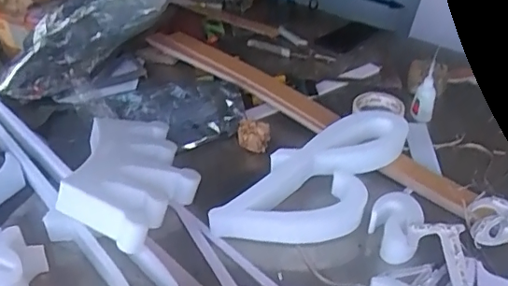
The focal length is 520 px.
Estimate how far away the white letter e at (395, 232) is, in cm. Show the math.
Endpoints: (395, 191), (395, 264)
Actual span ~ 9.5 cm
Span in pixels = 264 - 191 = 73 px
Depth = focal length * actual span / span in pixels = 520 * 9.5 / 73 = 67.7 cm
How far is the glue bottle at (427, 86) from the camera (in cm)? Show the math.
Endpoints: (438, 47), (421, 122)
Actual span ~ 13.6 cm
Span in pixels = sqrt((438 - 421)**2 + (122 - 47)**2) = 77 px
Depth = focal length * actual span / span in pixels = 520 * 13.6 / 77 = 91.8 cm
